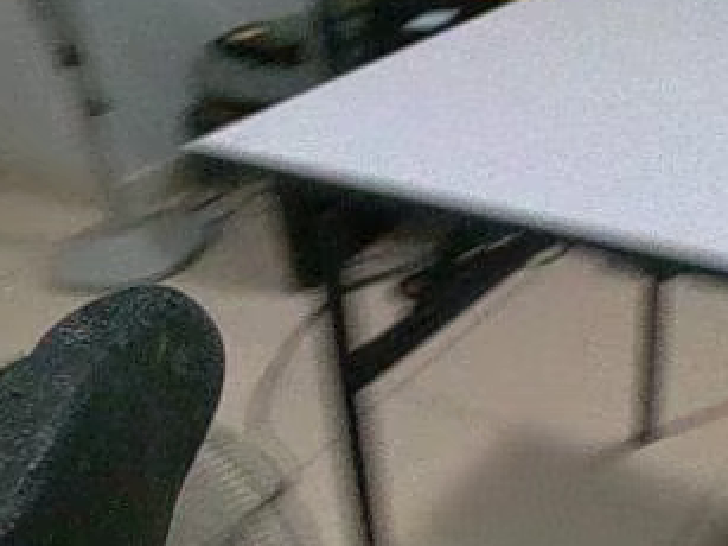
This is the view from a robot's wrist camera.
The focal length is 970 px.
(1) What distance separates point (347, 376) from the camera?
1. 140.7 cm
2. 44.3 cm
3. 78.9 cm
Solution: 3
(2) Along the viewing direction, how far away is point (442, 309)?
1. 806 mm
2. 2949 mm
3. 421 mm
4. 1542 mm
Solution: 1
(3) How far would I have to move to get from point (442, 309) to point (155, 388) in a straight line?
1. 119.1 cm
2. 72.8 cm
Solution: 2
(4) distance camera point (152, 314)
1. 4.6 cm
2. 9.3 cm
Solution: 2
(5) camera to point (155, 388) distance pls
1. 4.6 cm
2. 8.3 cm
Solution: 2
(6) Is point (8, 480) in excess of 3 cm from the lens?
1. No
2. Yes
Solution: 2
